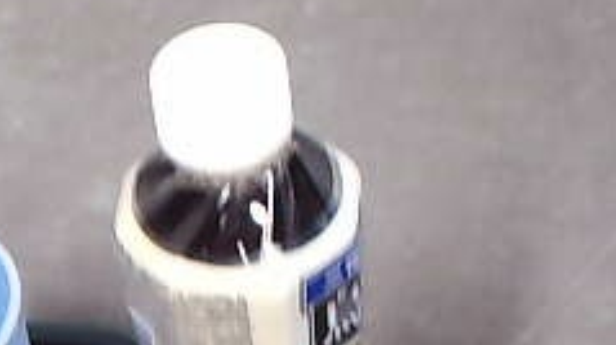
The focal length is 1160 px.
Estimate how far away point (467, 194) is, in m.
0.498
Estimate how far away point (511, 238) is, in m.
0.478
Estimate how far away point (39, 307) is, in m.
0.488
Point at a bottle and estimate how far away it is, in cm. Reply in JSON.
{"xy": [238, 222], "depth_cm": 26.2}
